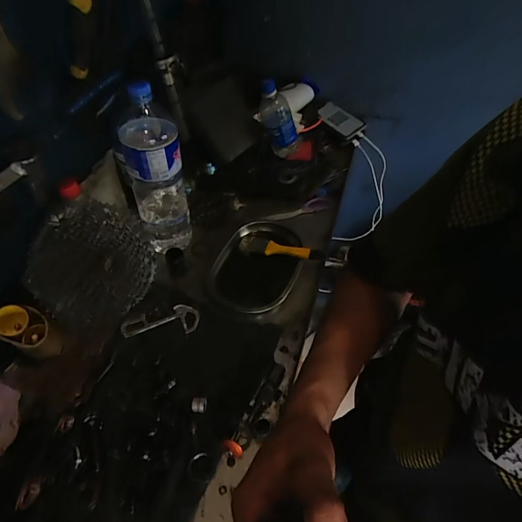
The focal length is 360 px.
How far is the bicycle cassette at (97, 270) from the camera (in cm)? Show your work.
Edge pixels: (50, 214), (136, 305)
Physical span: about 19.7 cm
Apparent span = sqrt((136 - 50)^2 + (305 - 214)^2) = 125 px
Depth = focal length * physical span / apparent span = 360 * 19.7 / 125 = 56.7 cm
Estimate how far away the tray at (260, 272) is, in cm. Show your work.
Edge pixels: (256, 221), (256, 314)
Physical span: about 17.5 cm
Apparent span = 314 - 221 = 93 px
Depth = focal length * physical span / apparent span = 360 * 17.5 / 93 = 67.7 cm
